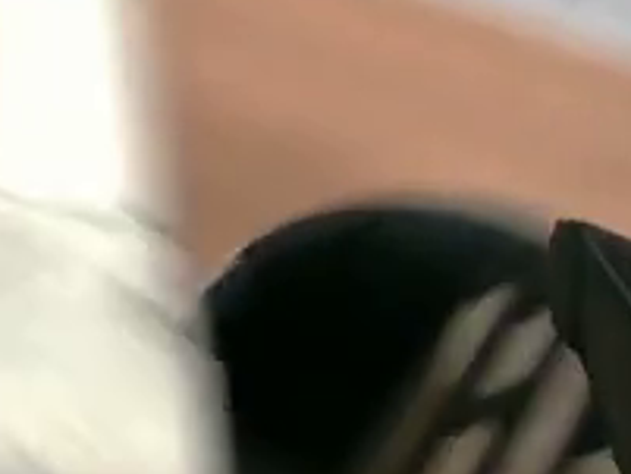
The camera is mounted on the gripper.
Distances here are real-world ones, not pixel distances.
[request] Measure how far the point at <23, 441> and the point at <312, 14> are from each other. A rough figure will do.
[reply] 67 cm
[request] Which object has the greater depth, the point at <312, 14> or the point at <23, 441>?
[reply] the point at <312, 14>
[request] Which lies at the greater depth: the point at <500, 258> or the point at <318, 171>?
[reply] the point at <318, 171>
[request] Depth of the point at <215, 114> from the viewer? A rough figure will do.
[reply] 69 cm
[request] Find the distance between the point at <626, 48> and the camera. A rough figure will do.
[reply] 74 cm
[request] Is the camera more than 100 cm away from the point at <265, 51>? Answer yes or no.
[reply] no
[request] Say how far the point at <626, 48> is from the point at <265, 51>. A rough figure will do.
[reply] 24 cm
